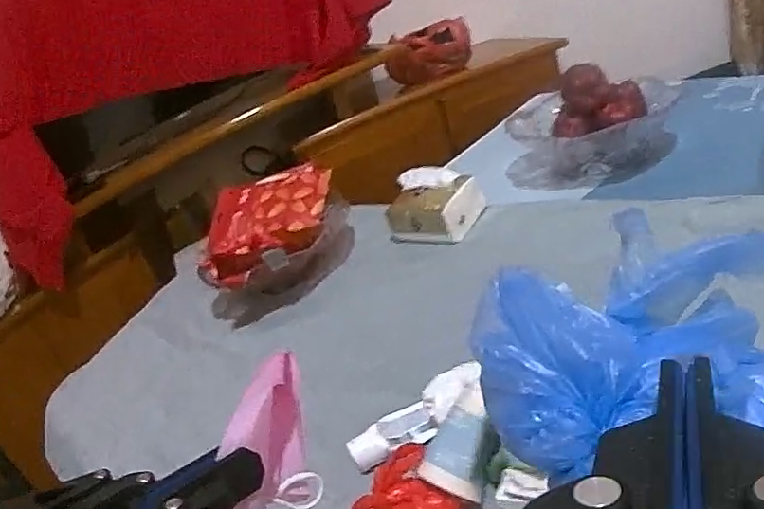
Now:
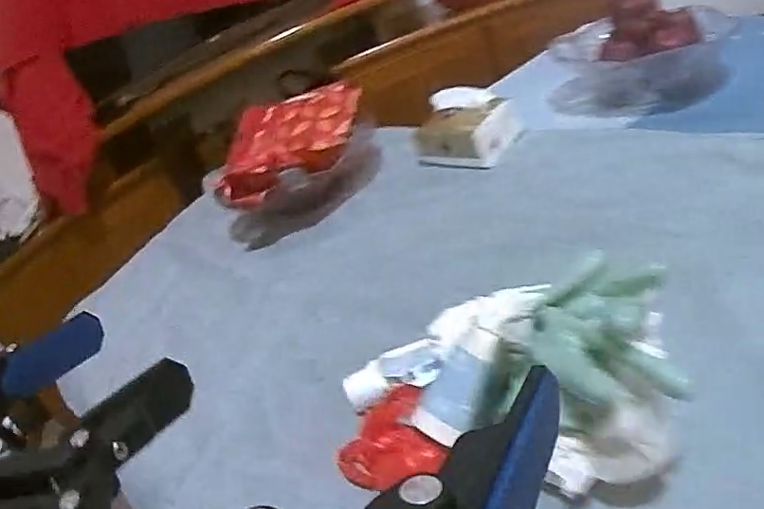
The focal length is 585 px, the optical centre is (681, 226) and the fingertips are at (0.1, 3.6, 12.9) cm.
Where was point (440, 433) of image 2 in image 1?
[447, 483]
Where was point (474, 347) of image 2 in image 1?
[471, 406]
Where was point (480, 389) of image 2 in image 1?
[479, 442]
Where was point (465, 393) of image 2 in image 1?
[467, 447]
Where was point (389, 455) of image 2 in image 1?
[400, 505]
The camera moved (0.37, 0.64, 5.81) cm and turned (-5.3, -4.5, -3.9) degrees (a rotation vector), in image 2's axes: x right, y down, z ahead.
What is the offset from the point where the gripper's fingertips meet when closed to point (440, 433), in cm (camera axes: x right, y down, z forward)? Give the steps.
Same point in image 1: (447, 483)
Lens distortion: too large to triangulate
Depth by eye ≈ 30.1 cm
Right of the camera ≈ -13.9 cm
Down from the camera ≈ 11.9 cm
Offset = (right, down, depth) - fingertips = (-13.9, 11.9, 30.1) - (0.1, 3.6, 12.9) = (-14.0, 8.3, 17.2) cm
Would the fingertips close on that exact spot? no
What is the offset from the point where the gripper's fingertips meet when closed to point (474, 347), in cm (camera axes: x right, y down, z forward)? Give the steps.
Same point in image 1: (471, 406)
Lens distortion: too large to triangulate
Depth by eye ≈ 31.8 cm
Right of the camera ≈ -12.0 cm
Down from the camera ≈ 7.0 cm
Offset = (right, down, depth) - fingertips = (-12.0, 7.0, 31.8) - (0.1, 3.6, 12.9) = (-12.1, 3.4, 18.9) cm
Would the fingertips close on that exact spot? no
